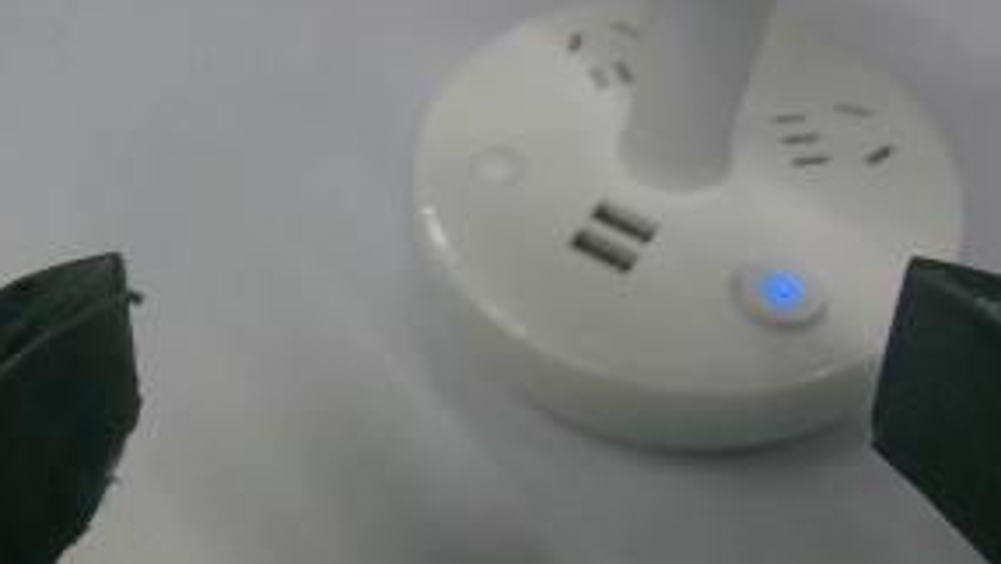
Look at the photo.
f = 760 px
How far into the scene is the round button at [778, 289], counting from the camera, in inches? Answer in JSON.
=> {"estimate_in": 5.6}
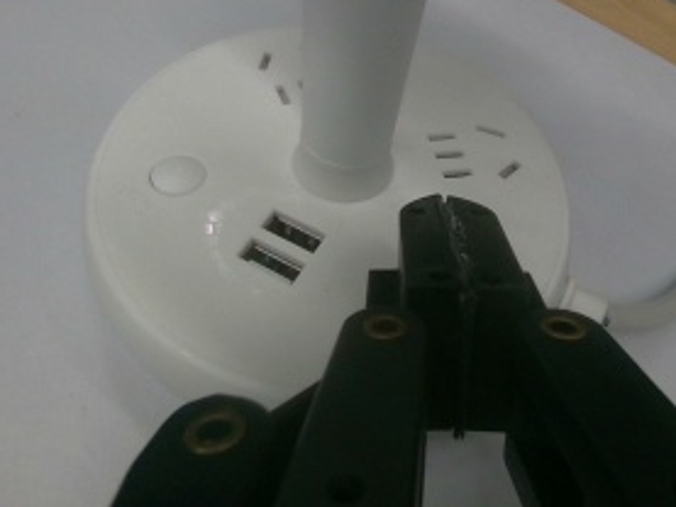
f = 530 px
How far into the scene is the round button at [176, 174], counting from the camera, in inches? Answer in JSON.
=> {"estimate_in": 4.8}
